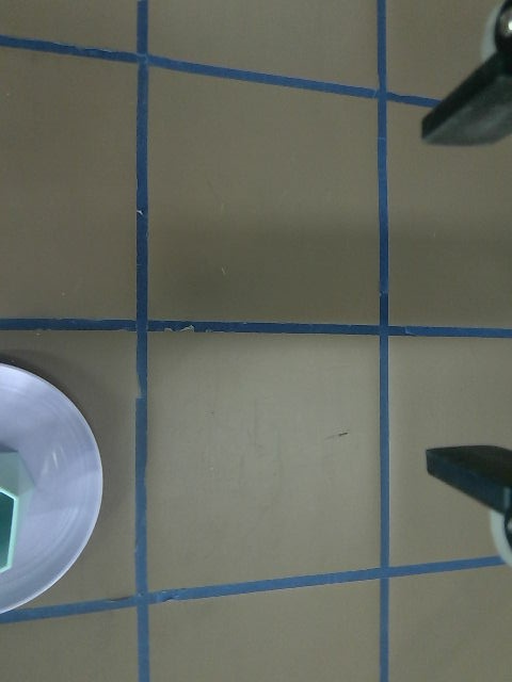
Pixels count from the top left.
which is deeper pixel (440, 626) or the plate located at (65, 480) The farther one is pixel (440, 626).
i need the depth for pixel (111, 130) It's about 17.3 inches away.
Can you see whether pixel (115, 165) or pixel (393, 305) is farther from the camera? That would be pixel (393, 305).
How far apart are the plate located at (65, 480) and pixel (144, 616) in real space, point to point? Approximately 5.6 inches.
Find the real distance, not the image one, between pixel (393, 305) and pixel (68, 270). Approximately 12.3 inches.
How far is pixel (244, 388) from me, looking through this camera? About 18.3 inches from the camera.
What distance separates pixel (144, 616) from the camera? I'd estimate 17.2 inches.
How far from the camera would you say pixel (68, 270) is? 16.8 inches or so.
